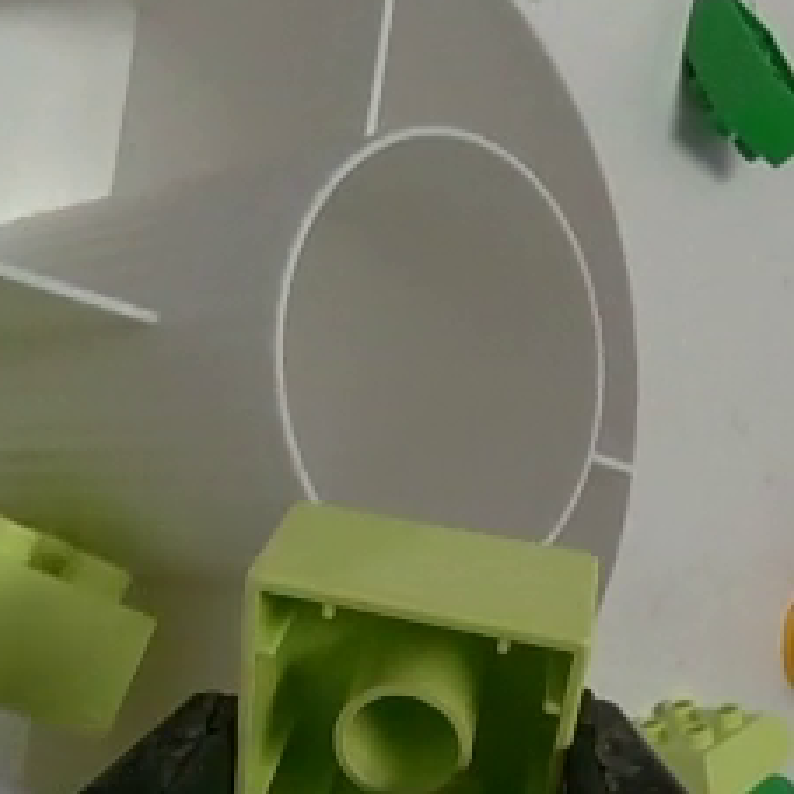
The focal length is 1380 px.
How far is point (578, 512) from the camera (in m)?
0.25
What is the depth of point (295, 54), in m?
0.21
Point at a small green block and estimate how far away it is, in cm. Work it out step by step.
Location: (414, 652)
Edges: (245, 676), (568, 735)
Span in pixels = √((568 − 245)² + (735 − 676)²) = 328 px
True span ≈ 3.2 cm
Depth = focal length × true span / span in pixels = 1380 × 3.2 / 328 = 13.5 cm
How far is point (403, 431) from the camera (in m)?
0.22
